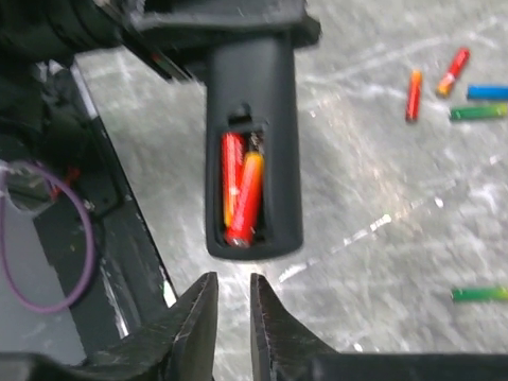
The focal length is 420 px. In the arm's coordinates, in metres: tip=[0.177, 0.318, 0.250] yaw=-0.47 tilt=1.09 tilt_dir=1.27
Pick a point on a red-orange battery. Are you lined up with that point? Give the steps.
Red-orange battery: at (241, 231)
Where the gripper would land if it went straight down: (330, 300)
Error right in the image: about -0.006 m
Error up in the image: about 0.024 m
Image right, in the arm's axes = (cos(yaw), sin(yaw)) = (cos(-0.47), sin(-0.47)) = (0.892, -0.453)
Image up, in the arm's axes = (-sin(yaw), cos(yaw)) = (0.453, 0.892)
Move = error right * image right + error up * image up = -0.006 * (0.892, -0.453) + 0.024 * (0.453, 0.892) = (0.006, 0.024) m
New position = tip + move = (0.177, 0.318) + (0.006, 0.024) = (0.183, 0.342) m
Distance to move = sqrt(0.006^2 + 0.024^2) = 0.025 m
Lined up (within 0.02 m)? 0.025 >= 0.02, so no
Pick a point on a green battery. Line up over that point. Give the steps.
Green battery: at (488, 111)
Where the gripper would land if it went straight down: (330, 300)
Error right in the image: about 0.140 m
Error up in the image: about 0.154 m
Image right, in the arm's axes = (cos(yaw), sin(yaw)) = (cos(-0.47), sin(-0.47)) = (0.892, -0.453)
Image up, in the arm's axes = (-sin(yaw), cos(yaw)) = (0.453, 0.892)
Move = error right * image right + error up * image up = 0.140 * (0.892, -0.453) + 0.154 * (0.453, 0.892) = (0.195, 0.074) m
New position = tip + move = (0.177, 0.318) + (0.195, 0.074) = (0.372, 0.392) m
Distance to move = sqrt(0.195^2 + 0.074^2) = 0.209 m
Lined up to begin with (within 0.02 m)? 0.209 >= 0.02, so no
